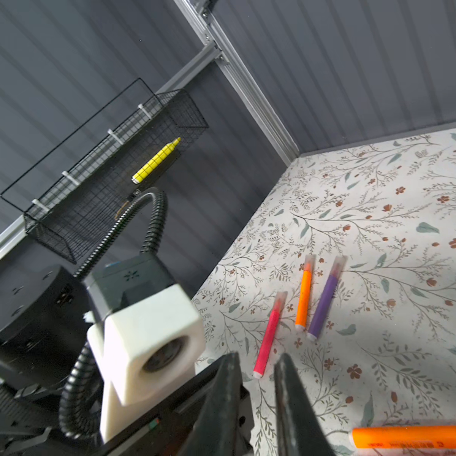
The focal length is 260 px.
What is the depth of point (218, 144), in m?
0.733
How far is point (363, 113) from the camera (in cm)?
60.7
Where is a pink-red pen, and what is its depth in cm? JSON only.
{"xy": [268, 338], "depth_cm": 41.1}
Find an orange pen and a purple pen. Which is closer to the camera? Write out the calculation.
Orange pen: pixel (438, 437), depth: about 22.0 cm
Purple pen: pixel (324, 303), depth: about 38.1 cm
Depths: 22.0 < 38.1
Closer: orange pen
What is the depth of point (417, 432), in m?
0.230
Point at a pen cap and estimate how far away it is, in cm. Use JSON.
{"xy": [281, 296], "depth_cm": 45.0}
